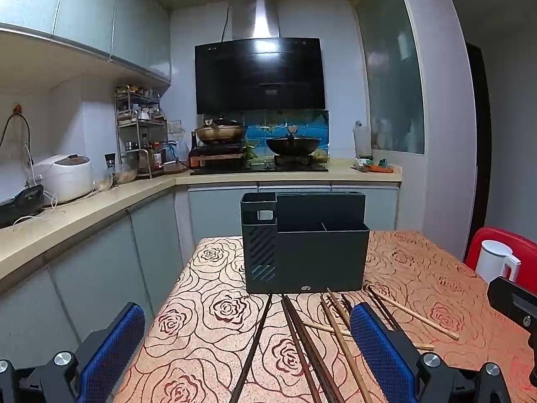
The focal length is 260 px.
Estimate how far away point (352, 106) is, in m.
1.516
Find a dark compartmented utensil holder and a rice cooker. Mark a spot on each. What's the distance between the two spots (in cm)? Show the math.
Dark compartmented utensil holder: at (304, 243), depth ≈ 39.8 cm
Rice cooker: at (67, 177), depth ≈ 86.9 cm
Offset across the image ≈ 88.0 cm
Depth offset = 86.9 - 39.8 = 47.1 cm
Total distance = √(offset across the image² + depth offset²) = √(88.0² + 47.1²) = 99.8 cm
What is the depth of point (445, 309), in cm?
32.2
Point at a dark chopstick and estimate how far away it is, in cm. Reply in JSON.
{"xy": [237, 389], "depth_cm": 24.9}
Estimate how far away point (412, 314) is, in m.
0.332
